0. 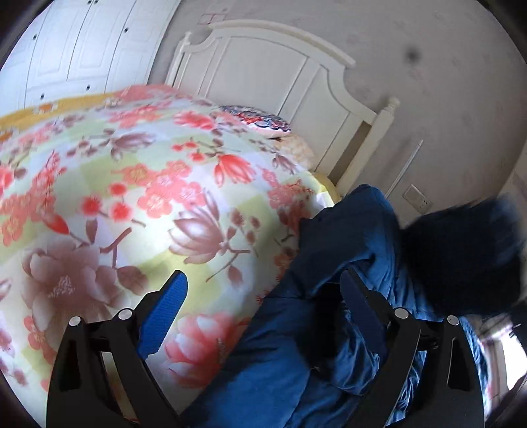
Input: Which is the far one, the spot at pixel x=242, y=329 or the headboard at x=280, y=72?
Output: the headboard at x=280, y=72
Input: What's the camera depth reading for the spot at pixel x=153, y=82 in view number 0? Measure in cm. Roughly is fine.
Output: about 128 cm
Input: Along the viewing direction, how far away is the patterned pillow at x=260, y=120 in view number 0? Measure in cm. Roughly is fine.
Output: about 71 cm
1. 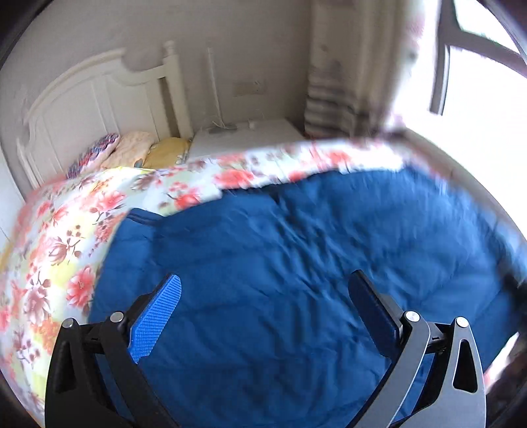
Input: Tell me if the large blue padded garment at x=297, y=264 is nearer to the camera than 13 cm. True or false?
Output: false
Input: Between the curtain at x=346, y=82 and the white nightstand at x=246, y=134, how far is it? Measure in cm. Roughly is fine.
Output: about 52 cm
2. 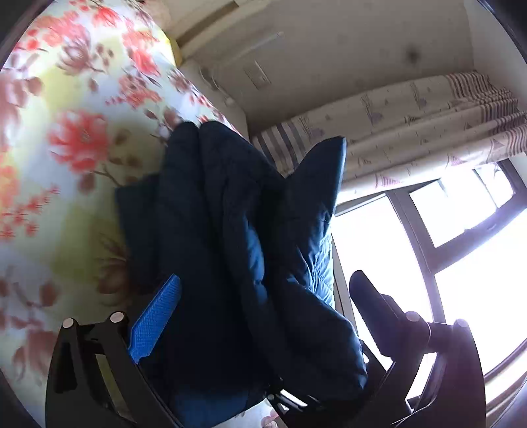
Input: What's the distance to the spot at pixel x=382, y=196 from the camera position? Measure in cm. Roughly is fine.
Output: about 114 cm
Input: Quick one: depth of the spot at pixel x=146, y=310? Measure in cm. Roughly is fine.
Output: about 7 cm
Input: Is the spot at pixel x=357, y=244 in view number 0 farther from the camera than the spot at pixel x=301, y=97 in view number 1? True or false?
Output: false
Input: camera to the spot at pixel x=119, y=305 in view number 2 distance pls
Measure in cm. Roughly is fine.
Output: about 11 cm
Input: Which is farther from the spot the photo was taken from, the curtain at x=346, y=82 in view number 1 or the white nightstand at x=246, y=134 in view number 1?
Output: the white nightstand
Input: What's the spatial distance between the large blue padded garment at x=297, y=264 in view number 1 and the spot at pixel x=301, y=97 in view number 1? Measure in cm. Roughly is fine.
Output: about 111 cm
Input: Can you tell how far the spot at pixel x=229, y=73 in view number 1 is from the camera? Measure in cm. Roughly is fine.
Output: about 85 cm
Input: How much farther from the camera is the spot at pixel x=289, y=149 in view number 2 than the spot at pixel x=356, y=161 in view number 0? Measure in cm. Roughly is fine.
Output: 15 cm
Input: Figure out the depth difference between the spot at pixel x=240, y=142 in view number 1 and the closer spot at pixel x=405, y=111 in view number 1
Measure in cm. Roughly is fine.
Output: about 44 cm
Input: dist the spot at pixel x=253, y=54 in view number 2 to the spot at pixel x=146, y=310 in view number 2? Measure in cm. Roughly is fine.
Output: about 118 cm
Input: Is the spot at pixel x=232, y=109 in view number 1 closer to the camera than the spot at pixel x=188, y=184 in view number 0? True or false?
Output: false
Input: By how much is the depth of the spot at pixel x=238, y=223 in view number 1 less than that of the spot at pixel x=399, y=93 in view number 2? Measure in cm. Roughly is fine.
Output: 58 cm
